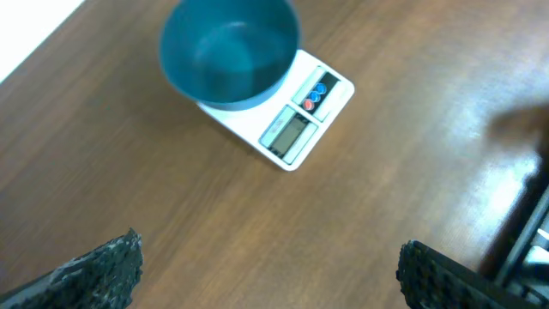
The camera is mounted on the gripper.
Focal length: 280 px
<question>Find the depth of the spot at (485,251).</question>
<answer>336 mm</answer>
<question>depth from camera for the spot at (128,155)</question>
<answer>411 mm</answer>
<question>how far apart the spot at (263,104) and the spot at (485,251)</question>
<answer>334 mm</answer>
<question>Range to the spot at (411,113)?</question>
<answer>387 mm</answer>
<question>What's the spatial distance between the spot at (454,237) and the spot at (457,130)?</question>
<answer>143 mm</answer>
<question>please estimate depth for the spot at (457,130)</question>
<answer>376 mm</answer>
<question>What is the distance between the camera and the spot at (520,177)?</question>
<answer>354 mm</answer>
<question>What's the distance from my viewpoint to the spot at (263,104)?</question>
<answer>384 mm</answer>
